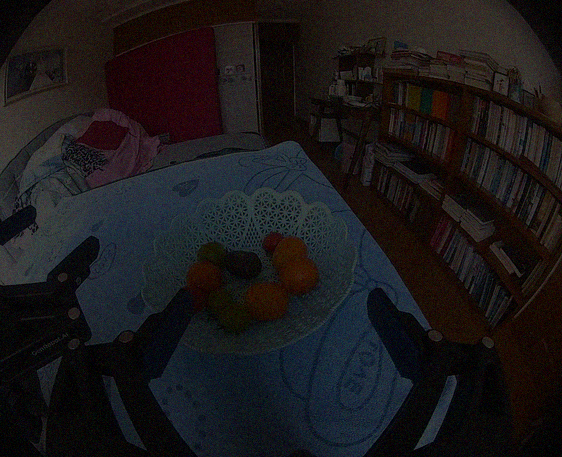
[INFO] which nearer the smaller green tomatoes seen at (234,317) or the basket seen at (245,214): smaller green tomatoes
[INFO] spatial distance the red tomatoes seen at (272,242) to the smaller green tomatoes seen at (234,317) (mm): 110
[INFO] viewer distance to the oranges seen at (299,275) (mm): 198
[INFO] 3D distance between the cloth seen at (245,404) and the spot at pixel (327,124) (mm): 2993
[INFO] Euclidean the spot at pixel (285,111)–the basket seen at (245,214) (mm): 5534
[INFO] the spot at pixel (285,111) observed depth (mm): 4933
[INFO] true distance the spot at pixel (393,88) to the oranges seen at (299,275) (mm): 1842
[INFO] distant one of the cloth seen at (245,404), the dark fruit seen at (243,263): dark fruit
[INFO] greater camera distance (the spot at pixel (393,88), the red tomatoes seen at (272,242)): spot at pixel (393,88)
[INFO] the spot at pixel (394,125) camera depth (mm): 1408
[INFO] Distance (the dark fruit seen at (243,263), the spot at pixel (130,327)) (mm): 162
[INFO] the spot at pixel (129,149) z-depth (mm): 1407
